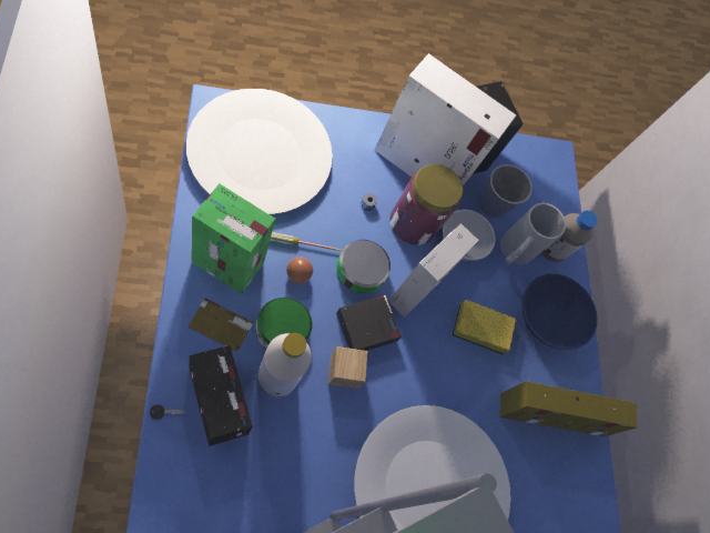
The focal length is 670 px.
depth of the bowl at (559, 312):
1.168 meters.
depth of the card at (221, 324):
1.024 meters.
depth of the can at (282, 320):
1.014 meters.
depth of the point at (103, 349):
1.552 meters.
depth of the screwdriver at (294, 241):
1.094 meters.
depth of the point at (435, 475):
1.009 meters.
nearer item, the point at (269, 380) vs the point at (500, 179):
The point at (269, 380).
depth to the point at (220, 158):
1.132 meters.
